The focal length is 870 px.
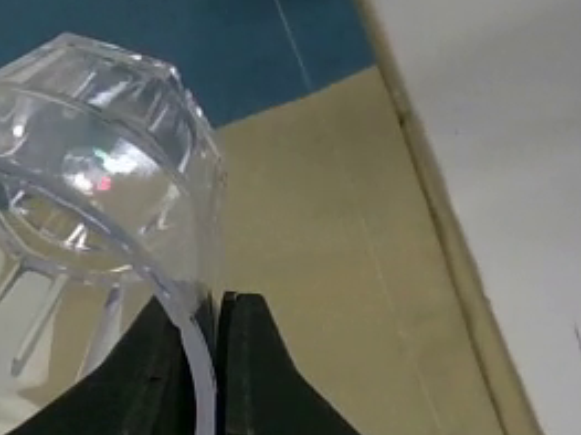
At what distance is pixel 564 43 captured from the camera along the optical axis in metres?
0.28

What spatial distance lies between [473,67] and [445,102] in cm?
1.5

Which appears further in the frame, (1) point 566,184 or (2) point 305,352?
(2) point 305,352

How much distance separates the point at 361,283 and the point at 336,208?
0.03 metres

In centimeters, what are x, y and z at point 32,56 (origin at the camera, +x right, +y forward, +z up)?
(-9.4, 30.9, 5.8)

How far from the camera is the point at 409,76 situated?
29.0 centimetres

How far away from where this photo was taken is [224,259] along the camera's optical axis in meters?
0.31

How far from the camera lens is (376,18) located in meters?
0.29

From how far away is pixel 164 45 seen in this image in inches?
11.89

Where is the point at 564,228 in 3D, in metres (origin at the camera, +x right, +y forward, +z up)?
(0.090, 0.291, -0.004)

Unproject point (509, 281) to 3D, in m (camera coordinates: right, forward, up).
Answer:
(0.074, 0.298, -0.022)

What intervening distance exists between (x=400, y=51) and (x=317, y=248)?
0.07 m

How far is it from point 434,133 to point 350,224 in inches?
1.66

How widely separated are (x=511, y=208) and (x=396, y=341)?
6.1 centimetres

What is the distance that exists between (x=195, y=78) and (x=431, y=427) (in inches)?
5.89

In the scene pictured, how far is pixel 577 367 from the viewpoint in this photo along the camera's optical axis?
30.0cm

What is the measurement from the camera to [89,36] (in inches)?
12.11

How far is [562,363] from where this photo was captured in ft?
0.99

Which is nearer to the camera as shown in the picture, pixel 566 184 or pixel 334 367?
pixel 566 184

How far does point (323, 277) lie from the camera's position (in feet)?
1.01
